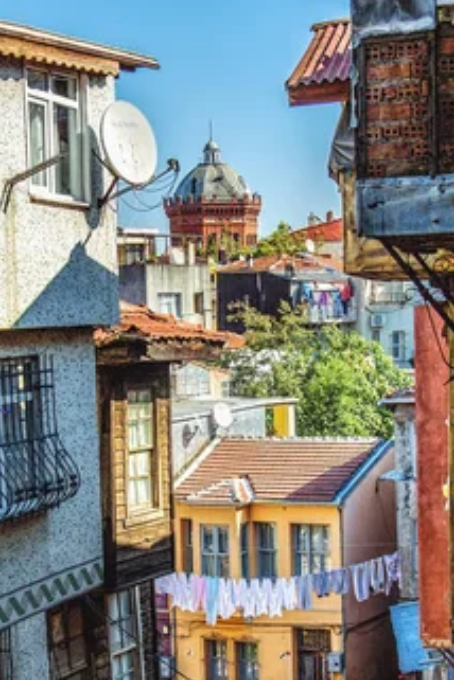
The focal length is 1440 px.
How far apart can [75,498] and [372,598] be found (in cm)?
2416

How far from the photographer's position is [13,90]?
45.4 feet

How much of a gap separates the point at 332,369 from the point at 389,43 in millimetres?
45355

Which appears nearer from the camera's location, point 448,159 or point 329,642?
point 448,159

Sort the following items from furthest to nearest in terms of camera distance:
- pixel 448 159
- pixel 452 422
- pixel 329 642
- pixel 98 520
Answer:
pixel 329 642 → pixel 98 520 → pixel 452 422 → pixel 448 159

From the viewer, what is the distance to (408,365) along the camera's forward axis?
2746 inches

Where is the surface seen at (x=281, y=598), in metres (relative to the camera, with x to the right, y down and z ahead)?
(1.30, 6.21, 34.18)

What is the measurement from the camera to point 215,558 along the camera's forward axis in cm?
3722

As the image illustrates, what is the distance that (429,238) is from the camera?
9.40m

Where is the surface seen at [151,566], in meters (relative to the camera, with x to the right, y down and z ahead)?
(-0.94, 2.83, 17.80)

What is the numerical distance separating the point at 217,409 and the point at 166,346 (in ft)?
72.8

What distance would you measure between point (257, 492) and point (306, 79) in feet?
81.4

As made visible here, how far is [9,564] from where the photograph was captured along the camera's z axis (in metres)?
13.6

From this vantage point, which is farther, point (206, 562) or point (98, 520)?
point (206, 562)

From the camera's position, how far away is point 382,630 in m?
38.9

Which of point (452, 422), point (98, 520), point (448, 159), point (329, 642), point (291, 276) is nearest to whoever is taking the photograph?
point (448, 159)

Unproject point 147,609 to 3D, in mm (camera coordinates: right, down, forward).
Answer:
(-1068, 3611, 19088)

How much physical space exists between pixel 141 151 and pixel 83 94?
0.93m

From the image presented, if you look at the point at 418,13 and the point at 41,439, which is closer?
the point at 418,13

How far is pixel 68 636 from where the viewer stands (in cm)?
1704

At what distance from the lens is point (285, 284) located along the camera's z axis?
7445 centimetres

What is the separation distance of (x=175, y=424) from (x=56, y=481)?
78.9 ft

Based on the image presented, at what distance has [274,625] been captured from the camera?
120 feet
